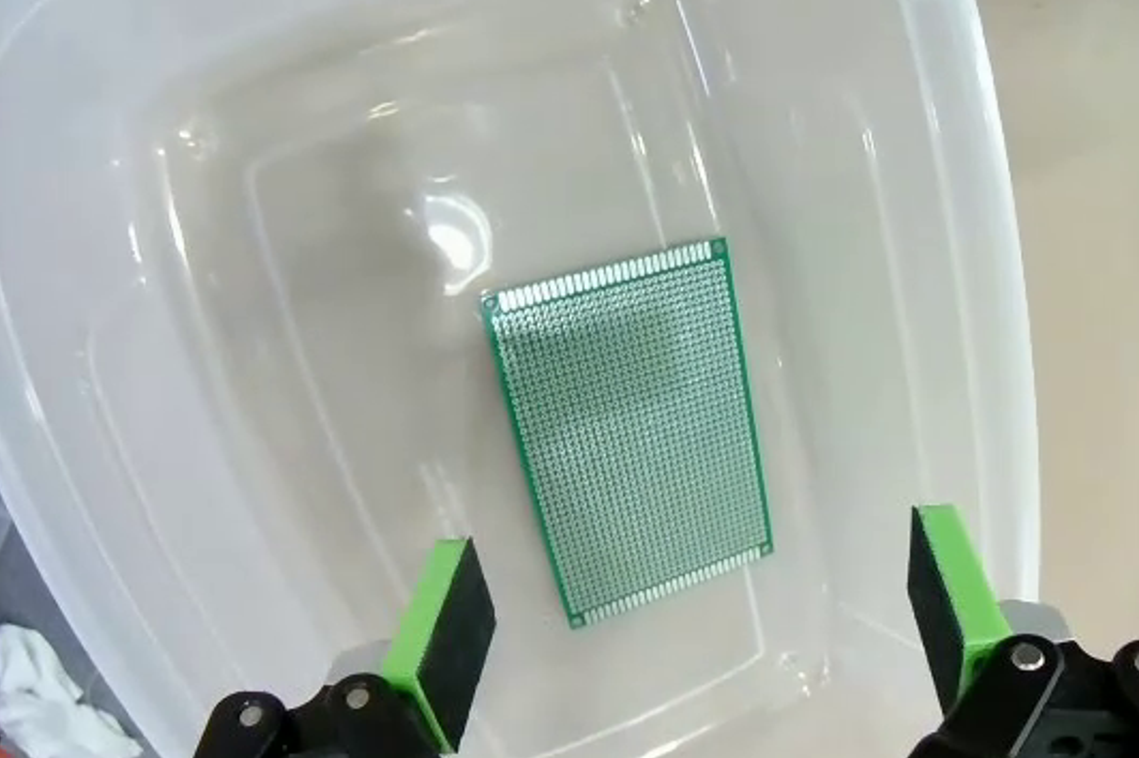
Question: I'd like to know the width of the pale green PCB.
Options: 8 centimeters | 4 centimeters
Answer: 8 centimeters

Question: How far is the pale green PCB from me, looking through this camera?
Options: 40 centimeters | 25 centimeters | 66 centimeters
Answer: 25 centimeters

